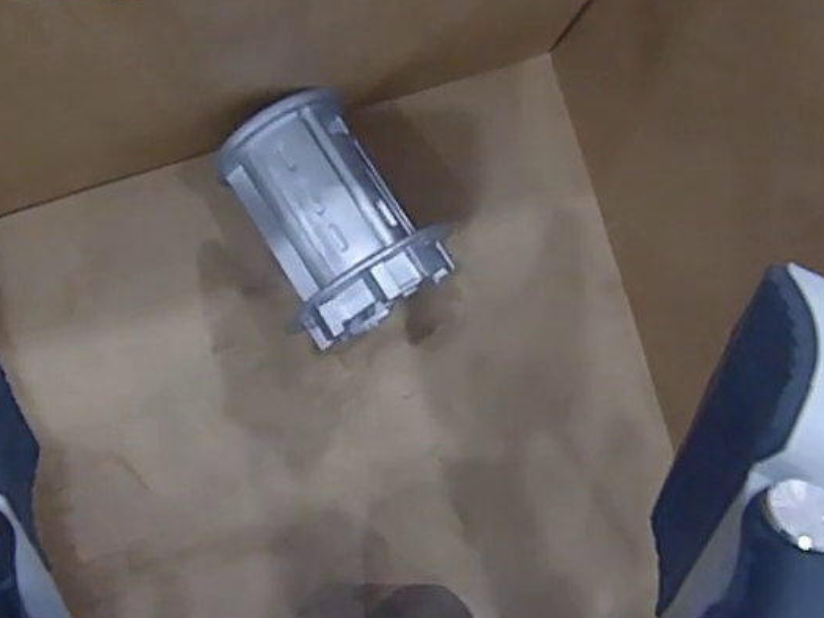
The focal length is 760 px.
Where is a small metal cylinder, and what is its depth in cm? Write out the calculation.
Pixel: (312, 191)
Edge pixels: (254, 115), (392, 307)
Size in pixels = sqrt((392 - 254)**2 + (307 - 115)**2) = 236 px
Actual size ~ 6.4 cm
Distance = focal length * actual size / size in pixels = 760 * 6.4 / 236 = 20.6 cm
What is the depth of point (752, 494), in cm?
7.6
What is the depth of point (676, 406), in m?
0.24
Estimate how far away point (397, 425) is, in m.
0.25
